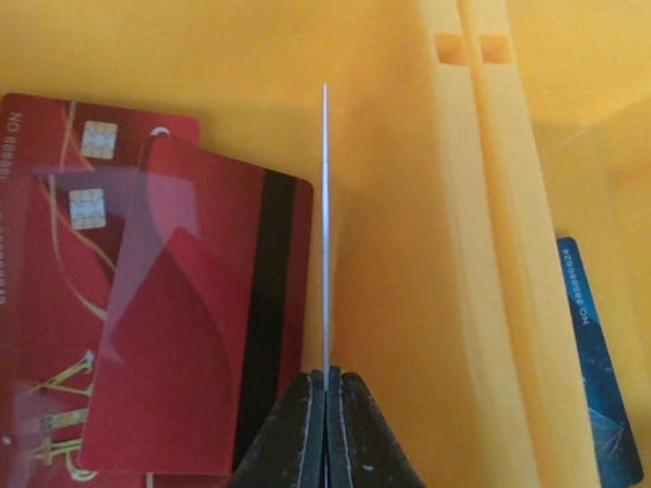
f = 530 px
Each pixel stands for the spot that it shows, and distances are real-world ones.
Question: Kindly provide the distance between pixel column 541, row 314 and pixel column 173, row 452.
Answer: 92 millimeters

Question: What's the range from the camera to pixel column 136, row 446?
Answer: 129 millimeters

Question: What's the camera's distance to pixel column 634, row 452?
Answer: 182 millimeters

